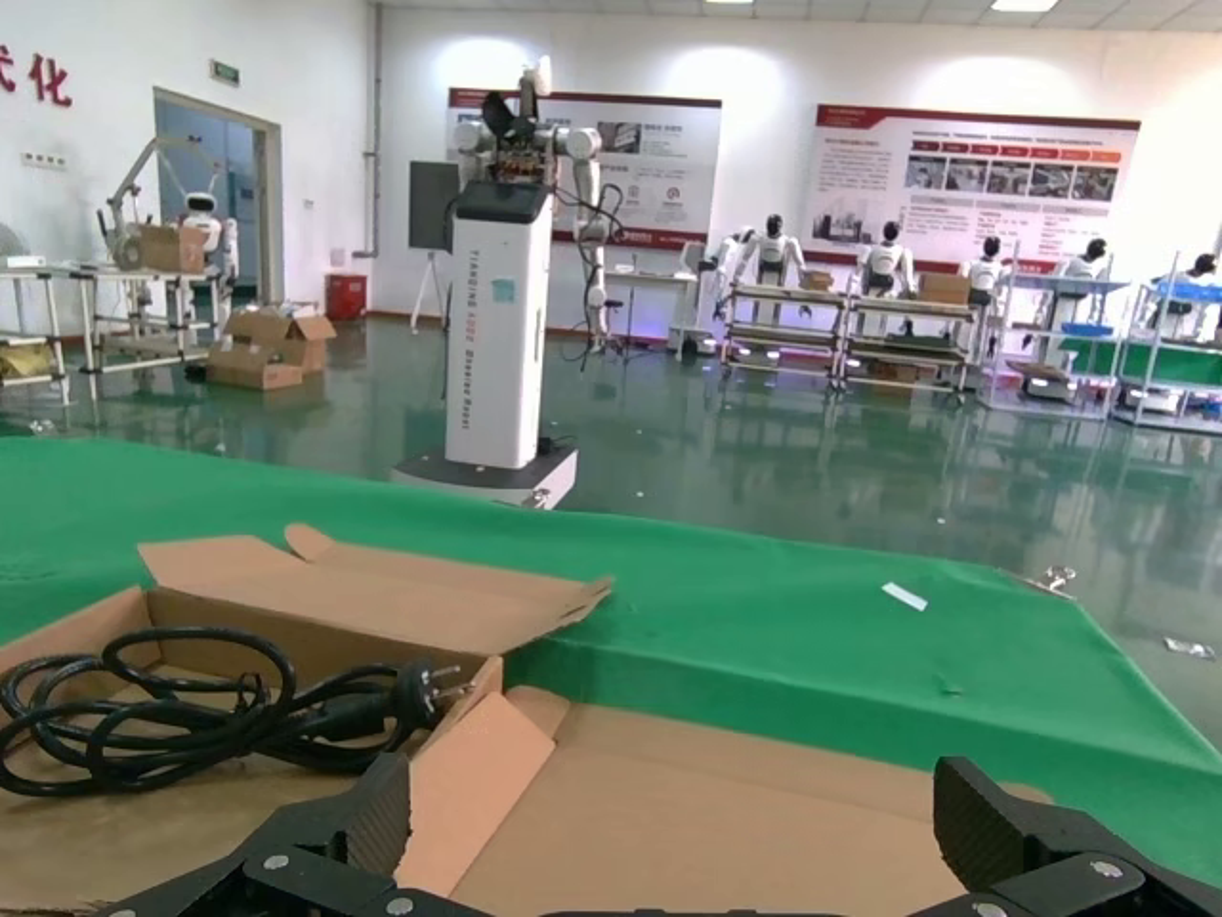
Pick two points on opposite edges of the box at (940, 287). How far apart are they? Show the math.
Actual size ≈ 35.6 cm
Endpoints: (920, 285), (969, 292)
Size in the image = √((969 - 920)² + (292 - 285)²) = 49 px
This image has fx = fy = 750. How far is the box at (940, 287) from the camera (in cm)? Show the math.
Depth = focal length · actual size / size in the image = 750 · 35.6 / 49 = 544.9 cm
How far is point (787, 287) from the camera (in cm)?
590.0
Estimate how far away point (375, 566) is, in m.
0.653
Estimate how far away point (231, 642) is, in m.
0.458
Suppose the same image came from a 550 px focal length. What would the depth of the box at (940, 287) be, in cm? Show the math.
Depth = focal length · actual size / size in the image = 550 · 35.6 / 49 = 399.6 cm
